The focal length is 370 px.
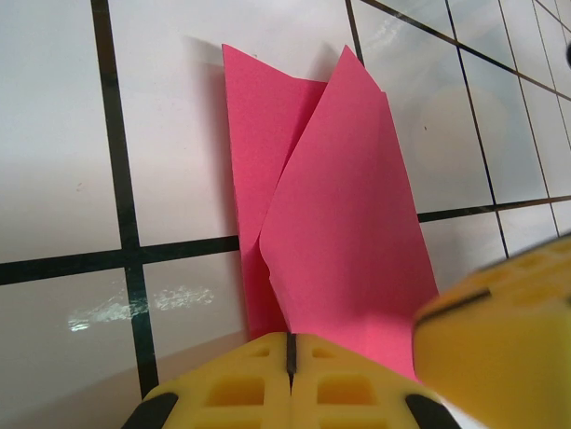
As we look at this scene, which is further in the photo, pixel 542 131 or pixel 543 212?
pixel 542 131

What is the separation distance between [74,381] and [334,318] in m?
0.07

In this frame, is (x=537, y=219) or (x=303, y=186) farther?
(x=537, y=219)

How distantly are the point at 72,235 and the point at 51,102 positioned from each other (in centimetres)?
2.9

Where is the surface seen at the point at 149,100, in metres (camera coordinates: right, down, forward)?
(-0.034, -0.028, 0.091)

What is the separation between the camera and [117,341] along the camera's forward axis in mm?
76

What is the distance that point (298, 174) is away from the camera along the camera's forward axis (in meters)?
0.11

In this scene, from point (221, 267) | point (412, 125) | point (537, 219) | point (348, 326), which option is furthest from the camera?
point (537, 219)

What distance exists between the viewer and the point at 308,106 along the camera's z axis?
123 mm

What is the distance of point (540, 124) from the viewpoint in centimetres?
29.6

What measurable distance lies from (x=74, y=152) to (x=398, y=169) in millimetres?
116

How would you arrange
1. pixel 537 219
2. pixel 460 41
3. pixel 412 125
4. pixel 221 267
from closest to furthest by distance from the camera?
pixel 221 267
pixel 412 125
pixel 460 41
pixel 537 219

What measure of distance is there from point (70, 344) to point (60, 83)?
0.06 metres

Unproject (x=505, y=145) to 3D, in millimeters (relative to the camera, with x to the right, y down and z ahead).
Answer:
(142, -44, 237)

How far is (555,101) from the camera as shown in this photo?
340mm

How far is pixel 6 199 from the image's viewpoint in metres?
0.07

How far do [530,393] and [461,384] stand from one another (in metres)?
0.01

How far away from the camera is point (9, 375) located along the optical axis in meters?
0.07

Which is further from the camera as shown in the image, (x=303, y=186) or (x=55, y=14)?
(x=303, y=186)

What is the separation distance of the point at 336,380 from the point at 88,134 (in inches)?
2.90

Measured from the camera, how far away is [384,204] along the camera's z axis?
139mm

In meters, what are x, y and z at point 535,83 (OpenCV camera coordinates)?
(0.210, -0.110, 0.308)

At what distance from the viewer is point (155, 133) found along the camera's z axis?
0.297 feet
